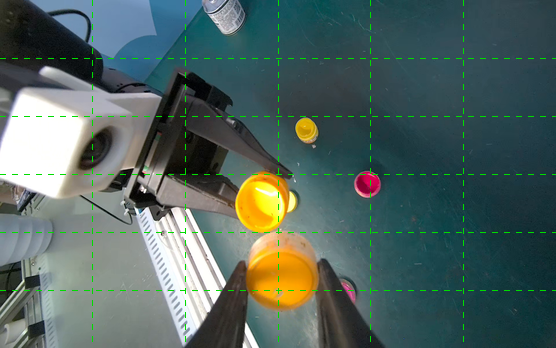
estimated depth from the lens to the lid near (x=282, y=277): 9 centimeters.
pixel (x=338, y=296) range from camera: 7 centimeters.
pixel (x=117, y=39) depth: 50 centimeters.
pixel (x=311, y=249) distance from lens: 9 centimeters.
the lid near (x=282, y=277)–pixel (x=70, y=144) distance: 9 centimeters.
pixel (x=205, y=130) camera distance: 14 centimeters.
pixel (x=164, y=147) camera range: 14 centimeters.
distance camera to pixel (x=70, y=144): 6 centimeters.
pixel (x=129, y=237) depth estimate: 46 centimeters.
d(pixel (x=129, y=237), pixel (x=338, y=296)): 55 centimeters.
